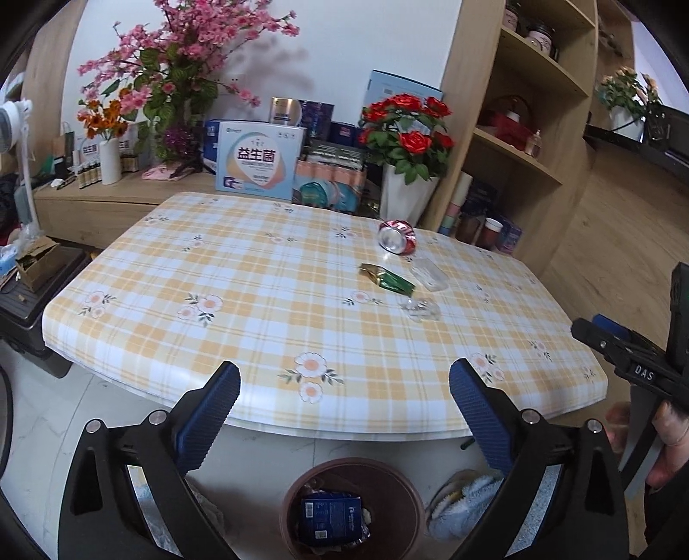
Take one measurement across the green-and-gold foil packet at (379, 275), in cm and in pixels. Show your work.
True size ≈ 11.0 cm
Opposite edges: (360, 265), (411, 293)
Apparent size = √((411 − 360)² + (293 − 265)²) = 58 px
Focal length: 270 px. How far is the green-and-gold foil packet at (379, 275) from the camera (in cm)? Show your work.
Depth = focal length × true size / apparent size = 270 × 11.0 / 58 = 51.2 cm
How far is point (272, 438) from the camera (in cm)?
64.4
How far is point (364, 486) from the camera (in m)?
0.483
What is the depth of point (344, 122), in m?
0.887
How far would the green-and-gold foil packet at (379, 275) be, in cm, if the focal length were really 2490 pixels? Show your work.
Depth = focal length × true size / apparent size = 2490 × 11.0 / 58 = 472.2 cm
